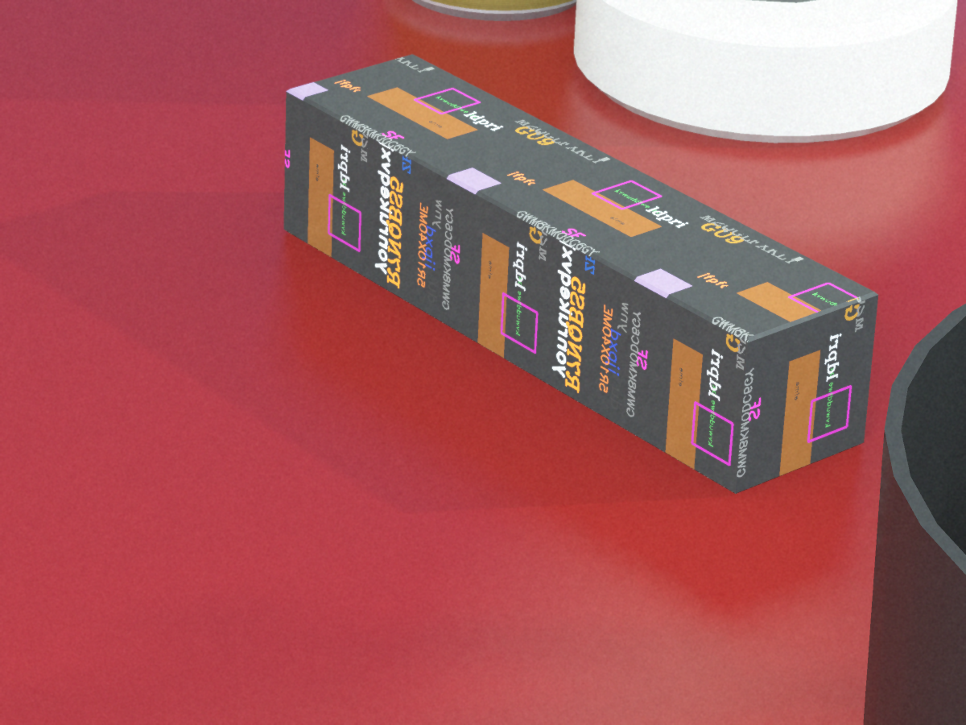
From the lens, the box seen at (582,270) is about 91.7 cm away.
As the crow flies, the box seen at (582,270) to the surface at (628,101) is 17.9 cm.
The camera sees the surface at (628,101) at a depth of 108.7 cm.
